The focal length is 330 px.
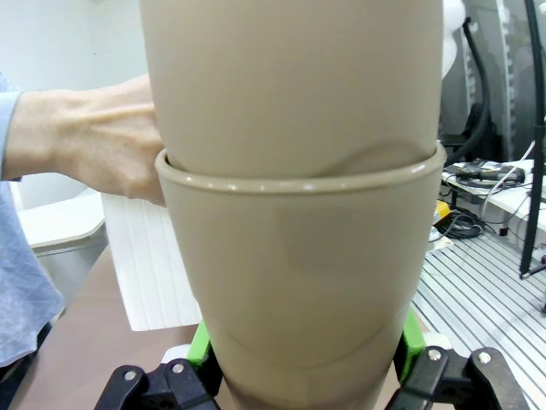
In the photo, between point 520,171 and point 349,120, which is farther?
point 520,171

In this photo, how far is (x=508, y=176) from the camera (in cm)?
94.3

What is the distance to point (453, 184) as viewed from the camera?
107.1 cm

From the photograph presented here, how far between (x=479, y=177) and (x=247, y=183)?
1202 mm

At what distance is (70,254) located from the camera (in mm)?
1997

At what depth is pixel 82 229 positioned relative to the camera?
1030 millimetres

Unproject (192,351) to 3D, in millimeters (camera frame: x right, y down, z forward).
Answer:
(-27, 50, 104)

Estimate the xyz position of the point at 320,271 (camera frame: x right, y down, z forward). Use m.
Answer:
(0.010, 0.014, 0.068)

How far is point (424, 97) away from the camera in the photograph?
0.059 meters

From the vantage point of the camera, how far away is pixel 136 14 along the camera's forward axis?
2.790 metres

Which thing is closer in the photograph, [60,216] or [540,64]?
[540,64]

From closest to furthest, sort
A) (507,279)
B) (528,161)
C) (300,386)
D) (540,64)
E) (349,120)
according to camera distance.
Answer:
(349,120)
(300,386)
(540,64)
(507,279)
(528,161)

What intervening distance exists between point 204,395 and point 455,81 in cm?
381.7

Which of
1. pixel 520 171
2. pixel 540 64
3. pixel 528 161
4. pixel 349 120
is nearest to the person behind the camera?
pixel 349 120

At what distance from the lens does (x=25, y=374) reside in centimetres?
37.7

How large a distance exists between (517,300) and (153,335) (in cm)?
72.4

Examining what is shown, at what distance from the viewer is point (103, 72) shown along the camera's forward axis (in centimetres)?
287.8

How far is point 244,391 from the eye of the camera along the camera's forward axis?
99mm

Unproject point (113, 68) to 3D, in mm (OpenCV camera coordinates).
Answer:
(-1616, -1390, 2903)

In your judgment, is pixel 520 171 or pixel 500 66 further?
pixel 500 66

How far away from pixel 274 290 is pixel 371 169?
33mm

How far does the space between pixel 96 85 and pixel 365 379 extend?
3.466m

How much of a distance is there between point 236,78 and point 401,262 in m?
0.053
